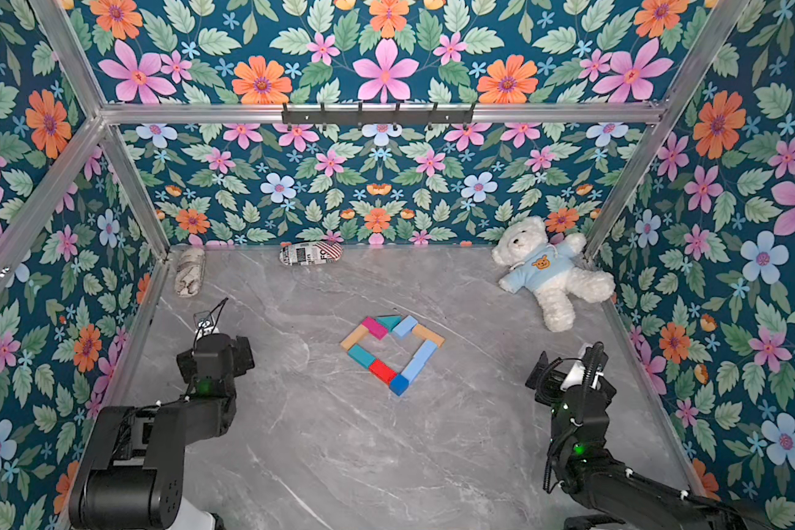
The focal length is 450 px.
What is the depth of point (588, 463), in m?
0.67
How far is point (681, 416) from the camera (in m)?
0.94
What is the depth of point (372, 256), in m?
1.21
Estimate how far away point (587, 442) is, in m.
0.67
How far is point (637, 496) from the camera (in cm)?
54.2
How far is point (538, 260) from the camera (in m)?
1.08
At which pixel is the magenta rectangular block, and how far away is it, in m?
(375, 328), 1.050 m
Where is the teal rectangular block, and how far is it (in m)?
(358, 352), 1.017 m
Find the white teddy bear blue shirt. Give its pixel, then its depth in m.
(541, 263), 1.072 m
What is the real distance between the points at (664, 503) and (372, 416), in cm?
52.7
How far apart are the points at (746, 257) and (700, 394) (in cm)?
28.5
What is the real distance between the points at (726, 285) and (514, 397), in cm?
43.6
